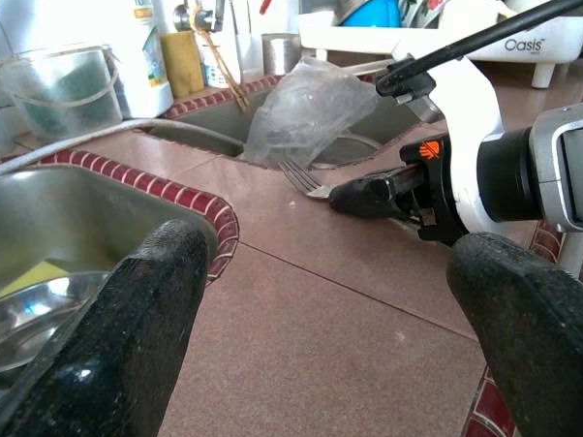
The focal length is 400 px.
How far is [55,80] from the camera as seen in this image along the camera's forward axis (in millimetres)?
408

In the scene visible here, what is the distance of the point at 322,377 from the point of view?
16.8 cm

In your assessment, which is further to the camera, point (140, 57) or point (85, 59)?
point (140, 57)

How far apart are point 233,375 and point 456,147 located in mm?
156

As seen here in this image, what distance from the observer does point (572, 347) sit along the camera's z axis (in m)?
0.060

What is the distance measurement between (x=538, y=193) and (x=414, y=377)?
10.3cm

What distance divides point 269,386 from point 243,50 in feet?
2.054

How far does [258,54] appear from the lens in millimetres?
706

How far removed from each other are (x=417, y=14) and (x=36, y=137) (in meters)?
0.614

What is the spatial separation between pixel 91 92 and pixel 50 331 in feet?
0.836

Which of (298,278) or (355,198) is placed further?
(355,198)

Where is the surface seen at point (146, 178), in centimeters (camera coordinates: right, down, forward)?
(-13.5, -3.7, 36.6)

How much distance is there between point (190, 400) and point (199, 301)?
0.089 meters

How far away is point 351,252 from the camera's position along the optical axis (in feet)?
0.798

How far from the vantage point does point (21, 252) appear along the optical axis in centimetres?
44.4

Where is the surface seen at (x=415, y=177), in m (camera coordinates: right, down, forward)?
(0.071, -0.023, 0.220)

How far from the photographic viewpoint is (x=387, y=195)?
221 millimetres

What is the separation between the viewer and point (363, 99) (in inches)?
24.18

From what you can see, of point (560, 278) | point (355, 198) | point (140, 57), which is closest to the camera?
point (560, 278)

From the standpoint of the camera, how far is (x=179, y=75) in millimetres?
613

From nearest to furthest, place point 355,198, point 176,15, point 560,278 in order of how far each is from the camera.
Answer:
point 560,278
point 355,198
point 176,15

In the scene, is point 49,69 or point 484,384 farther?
point 49,69

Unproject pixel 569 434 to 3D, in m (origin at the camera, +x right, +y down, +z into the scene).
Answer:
(0.045, 0.035, 0.063)
